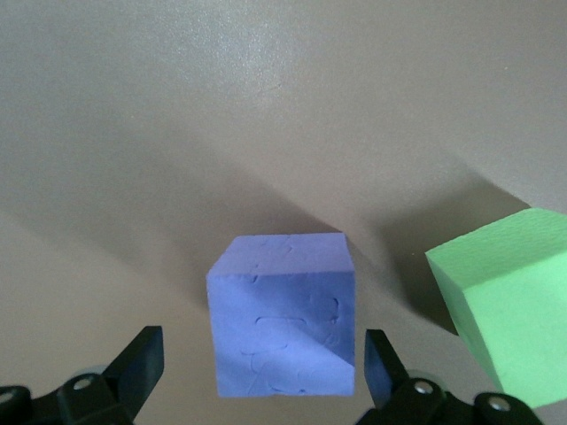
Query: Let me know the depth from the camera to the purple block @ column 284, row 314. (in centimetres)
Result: The depth is 14 cm.
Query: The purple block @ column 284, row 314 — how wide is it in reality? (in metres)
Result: 0.06 m or so.
